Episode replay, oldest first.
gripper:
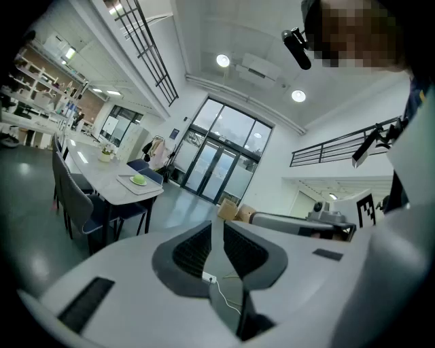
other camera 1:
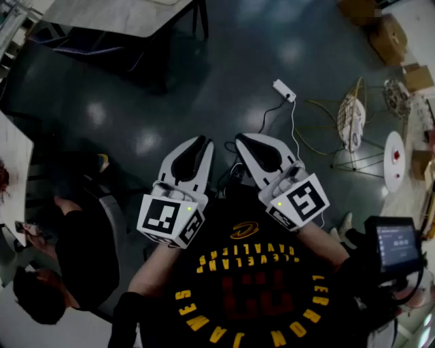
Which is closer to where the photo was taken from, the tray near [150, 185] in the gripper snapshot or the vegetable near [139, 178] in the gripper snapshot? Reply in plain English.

That would be the vegetable.

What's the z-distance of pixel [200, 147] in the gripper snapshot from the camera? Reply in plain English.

About 4.44 metres.

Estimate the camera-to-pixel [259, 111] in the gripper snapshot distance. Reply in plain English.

It's about 4.16 metres away.

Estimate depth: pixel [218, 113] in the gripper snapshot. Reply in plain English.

Approximately 4.53 metres.

